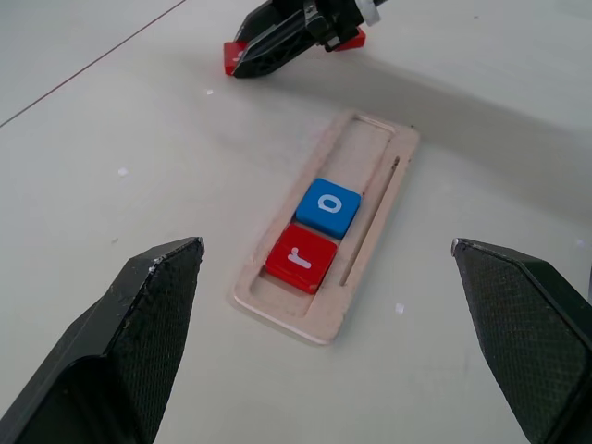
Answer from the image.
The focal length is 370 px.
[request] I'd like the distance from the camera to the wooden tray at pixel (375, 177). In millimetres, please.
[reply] It's 238 mm away.
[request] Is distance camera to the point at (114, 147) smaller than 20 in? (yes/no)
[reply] Yes
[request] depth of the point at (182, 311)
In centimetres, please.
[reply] Its depth is about 8.6 cm.
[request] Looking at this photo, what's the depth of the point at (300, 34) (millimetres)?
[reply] About 255 mm from the camera.
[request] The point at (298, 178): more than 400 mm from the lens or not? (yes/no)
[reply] No
